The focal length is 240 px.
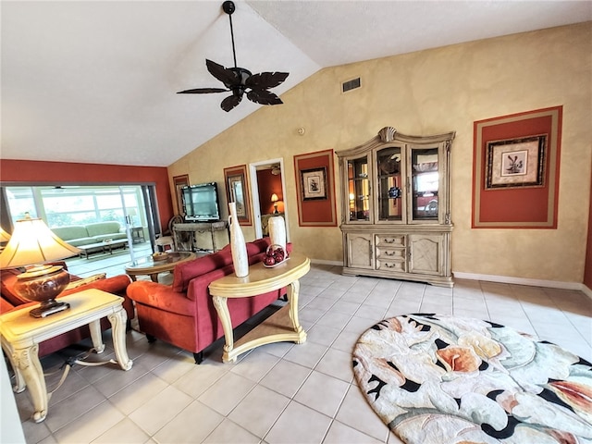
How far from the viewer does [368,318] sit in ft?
8.45

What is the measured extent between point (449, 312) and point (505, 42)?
3.23 m

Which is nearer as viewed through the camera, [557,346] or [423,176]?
[557,346]

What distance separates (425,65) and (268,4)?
7.26 feet

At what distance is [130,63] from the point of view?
290 cm

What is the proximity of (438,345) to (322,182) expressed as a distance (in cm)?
302

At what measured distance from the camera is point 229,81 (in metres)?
2.47

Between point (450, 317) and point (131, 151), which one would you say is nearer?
point (450, 317)

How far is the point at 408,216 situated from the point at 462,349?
177cm

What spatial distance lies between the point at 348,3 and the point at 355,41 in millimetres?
772

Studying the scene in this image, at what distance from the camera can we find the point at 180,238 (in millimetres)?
6465

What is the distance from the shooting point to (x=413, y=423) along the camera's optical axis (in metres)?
1.41

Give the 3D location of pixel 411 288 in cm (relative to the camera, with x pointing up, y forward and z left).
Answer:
(-89, 326, -155)

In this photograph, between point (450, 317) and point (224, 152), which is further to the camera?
point (224, 152)

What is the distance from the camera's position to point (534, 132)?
2.86 m

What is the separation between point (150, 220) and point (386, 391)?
6.46 m

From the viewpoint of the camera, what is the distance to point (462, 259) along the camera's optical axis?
135 inches

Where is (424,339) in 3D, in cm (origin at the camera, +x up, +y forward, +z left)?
(-104, 213, -113)

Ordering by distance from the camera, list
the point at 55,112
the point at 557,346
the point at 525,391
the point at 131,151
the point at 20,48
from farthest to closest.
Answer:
the point at 131,151, the point at 55,112, the point at 20,48, the point at 557,346, the point at 525,391

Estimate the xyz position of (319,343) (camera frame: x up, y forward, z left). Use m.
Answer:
(-1.12, 2.23, -0.22)

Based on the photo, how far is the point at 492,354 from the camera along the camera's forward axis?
74.9 inches

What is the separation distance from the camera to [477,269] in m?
3.36

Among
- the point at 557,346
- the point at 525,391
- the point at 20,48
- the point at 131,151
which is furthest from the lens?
the point at 131,151
